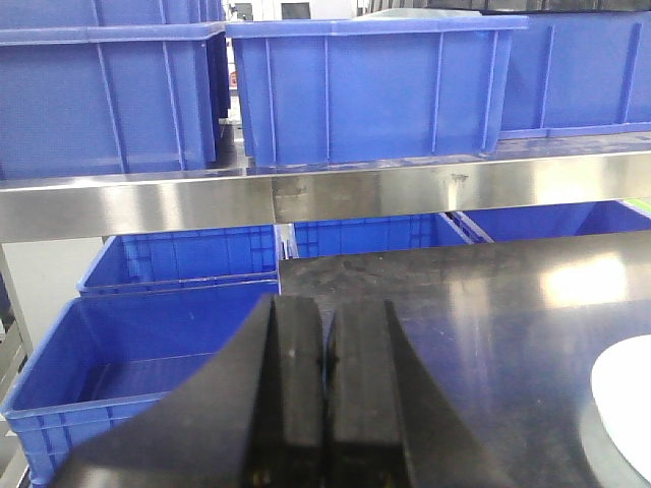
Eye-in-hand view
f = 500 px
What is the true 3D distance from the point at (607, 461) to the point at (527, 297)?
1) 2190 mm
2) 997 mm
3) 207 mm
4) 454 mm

3

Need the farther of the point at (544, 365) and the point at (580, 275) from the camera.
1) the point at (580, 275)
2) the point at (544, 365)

1

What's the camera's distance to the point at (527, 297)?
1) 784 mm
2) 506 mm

2

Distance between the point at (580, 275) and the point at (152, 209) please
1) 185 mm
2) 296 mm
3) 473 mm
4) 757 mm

3

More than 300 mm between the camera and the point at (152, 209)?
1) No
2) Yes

2

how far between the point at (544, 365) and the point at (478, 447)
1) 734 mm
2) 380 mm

2

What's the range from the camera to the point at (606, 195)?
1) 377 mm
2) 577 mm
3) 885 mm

2

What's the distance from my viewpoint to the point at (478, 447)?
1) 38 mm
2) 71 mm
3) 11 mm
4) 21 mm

2

